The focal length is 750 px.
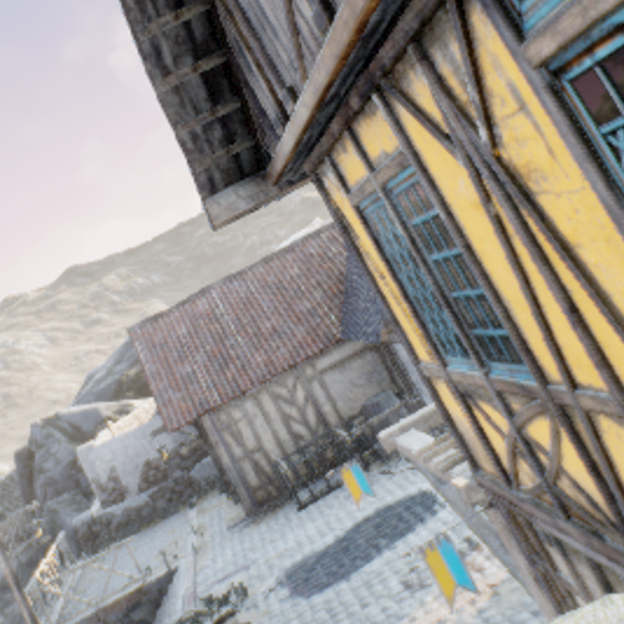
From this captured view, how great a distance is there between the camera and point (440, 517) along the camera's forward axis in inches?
585

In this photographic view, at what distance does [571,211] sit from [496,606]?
30.5 feet

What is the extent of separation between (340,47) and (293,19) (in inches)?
25.7

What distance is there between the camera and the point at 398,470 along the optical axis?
1852 centimetres

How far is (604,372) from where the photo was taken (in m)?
3.40

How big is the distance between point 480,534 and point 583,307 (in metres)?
5.10

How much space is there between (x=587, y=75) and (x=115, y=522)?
87.3 feet

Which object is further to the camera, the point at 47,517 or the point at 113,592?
the point at 47,517

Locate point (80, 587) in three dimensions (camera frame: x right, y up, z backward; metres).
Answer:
(-6.90, -7.88, -22.79)

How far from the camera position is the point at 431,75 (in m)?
3.29

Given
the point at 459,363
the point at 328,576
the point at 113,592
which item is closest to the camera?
the point at 459,363

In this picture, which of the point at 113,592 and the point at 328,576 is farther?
the point at 113,592

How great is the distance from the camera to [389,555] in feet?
47.2

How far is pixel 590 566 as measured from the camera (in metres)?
5.10

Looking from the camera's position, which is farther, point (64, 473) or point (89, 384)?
point (89, 384)

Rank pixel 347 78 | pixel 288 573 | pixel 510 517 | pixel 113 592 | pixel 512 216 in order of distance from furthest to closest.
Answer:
pixel 113 592, pixel 288 573, pixel 510 517, pixel 347 78, pixel 512 216

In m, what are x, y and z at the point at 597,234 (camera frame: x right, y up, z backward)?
(1.03, 0.31, -2.90)

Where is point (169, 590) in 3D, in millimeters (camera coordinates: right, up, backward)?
(-3709, -6786, -19813)

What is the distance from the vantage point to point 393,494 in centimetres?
1726

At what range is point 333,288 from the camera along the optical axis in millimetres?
22514

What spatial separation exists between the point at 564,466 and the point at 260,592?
12.2 metres

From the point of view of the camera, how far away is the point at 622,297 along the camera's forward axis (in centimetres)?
299

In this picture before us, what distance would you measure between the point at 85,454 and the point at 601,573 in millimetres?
24271
